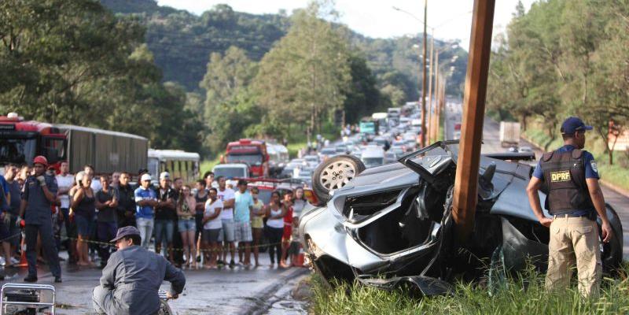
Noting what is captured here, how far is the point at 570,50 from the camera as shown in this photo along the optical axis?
2576 inches

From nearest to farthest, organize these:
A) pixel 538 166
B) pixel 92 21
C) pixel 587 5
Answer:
pixel 538 166, pixel 92 21, pixel 587 5

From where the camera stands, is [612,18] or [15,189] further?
[612,18]

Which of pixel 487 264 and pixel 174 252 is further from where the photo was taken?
pixel 174 252

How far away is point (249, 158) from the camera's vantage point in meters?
50.4

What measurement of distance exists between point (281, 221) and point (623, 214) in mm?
10967

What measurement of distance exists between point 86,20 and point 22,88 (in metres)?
6.76

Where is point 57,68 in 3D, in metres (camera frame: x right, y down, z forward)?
(-12.12, -4.18, 45.78)

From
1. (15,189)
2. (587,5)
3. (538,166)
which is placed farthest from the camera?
(587,5)

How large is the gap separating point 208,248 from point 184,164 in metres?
26.9

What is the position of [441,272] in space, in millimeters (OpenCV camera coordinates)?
(1311, 1181, 10008)

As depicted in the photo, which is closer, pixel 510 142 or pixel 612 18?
pixel 612 18

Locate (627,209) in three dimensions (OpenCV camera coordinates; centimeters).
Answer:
(937, 154, 2906)

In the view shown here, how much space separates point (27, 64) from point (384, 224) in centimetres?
3279

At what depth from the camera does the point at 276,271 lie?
18.5 metres

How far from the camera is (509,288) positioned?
28.1ft

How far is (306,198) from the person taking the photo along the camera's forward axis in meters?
21.8

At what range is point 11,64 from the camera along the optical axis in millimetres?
36750

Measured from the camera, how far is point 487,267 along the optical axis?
9367mm

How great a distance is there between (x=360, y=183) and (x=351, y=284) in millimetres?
1150

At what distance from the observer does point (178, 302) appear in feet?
42.0

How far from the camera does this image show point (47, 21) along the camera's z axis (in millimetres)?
41438

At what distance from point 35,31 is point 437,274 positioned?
112 feet
